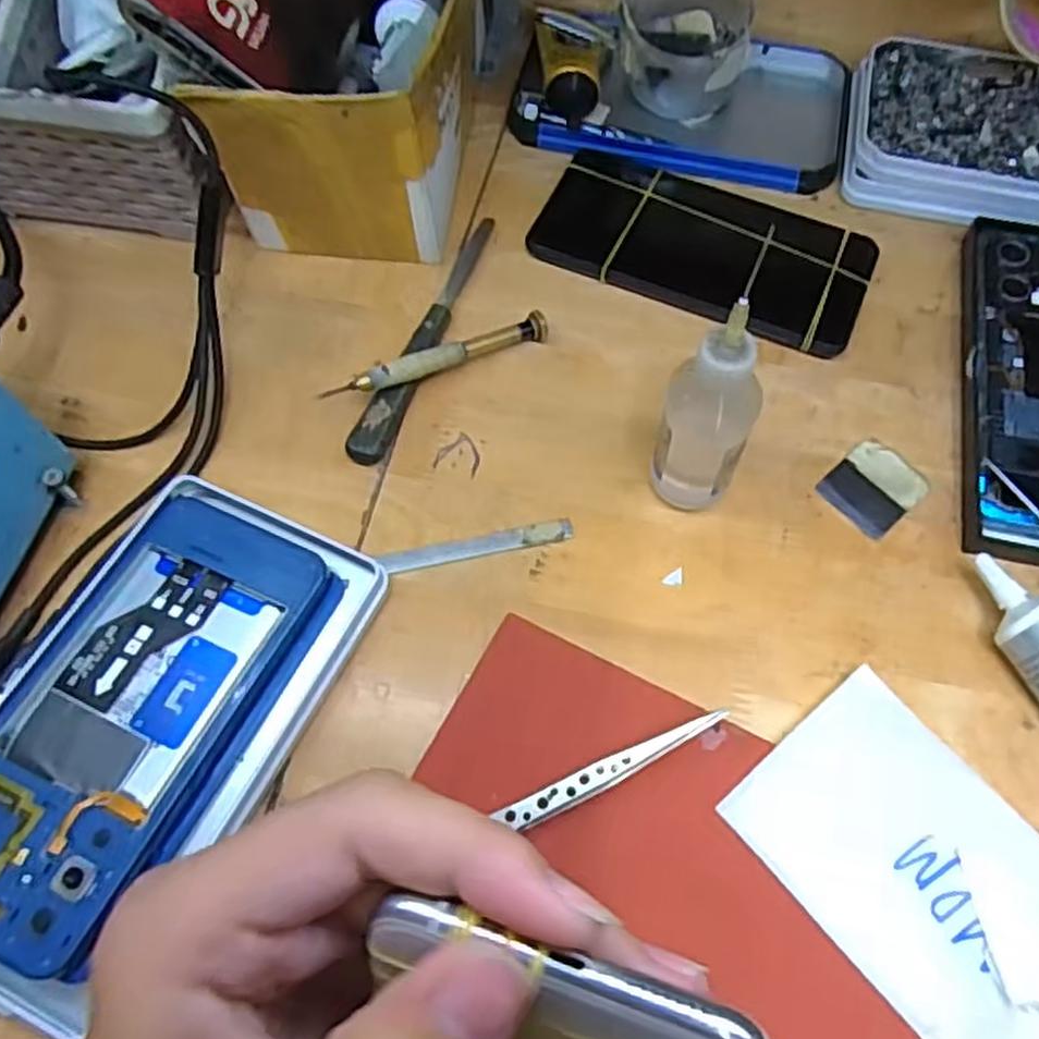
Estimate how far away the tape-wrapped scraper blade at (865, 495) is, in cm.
35.4
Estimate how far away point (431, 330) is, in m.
0.370
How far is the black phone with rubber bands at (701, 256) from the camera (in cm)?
39.6
